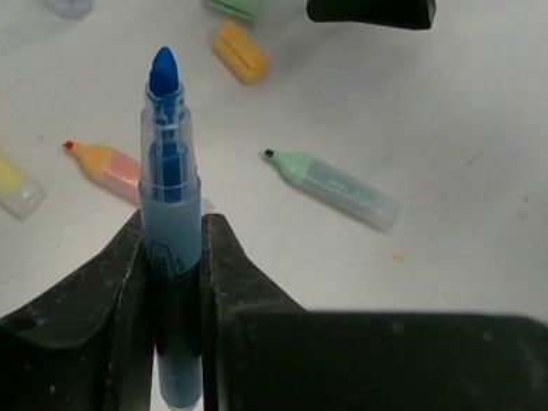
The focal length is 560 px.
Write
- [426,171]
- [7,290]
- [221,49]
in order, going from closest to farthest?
1. [7,290]
2. [221,49]
3. [426,171]

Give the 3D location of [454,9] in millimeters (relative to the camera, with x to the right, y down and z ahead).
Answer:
(156, -172, 492)

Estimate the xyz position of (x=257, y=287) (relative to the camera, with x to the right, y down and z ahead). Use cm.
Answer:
(-0.3, 1.4, 9.4)

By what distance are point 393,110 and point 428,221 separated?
0.089 meters

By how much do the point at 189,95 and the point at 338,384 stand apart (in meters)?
0.366

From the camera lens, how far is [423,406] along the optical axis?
34 mm

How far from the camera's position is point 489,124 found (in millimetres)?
470

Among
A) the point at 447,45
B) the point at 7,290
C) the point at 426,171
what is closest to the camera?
the point at 7,290

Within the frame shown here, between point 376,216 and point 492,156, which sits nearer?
point 376,216

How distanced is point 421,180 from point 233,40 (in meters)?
0.176

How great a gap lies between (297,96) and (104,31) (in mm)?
148

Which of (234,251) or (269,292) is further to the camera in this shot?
(234,251)

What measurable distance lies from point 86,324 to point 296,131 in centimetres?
34.0

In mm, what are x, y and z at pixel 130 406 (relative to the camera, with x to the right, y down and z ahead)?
(-23, 33, 90)

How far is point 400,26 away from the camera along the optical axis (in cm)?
32.5

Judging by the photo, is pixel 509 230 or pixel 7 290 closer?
pixel 7 290

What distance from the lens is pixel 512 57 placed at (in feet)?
1.639

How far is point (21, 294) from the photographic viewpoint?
1.026ft

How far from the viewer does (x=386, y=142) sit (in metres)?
0.430

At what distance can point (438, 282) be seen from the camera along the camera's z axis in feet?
1.360

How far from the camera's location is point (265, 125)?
0.398m

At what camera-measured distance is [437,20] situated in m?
0.482

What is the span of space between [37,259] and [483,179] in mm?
336
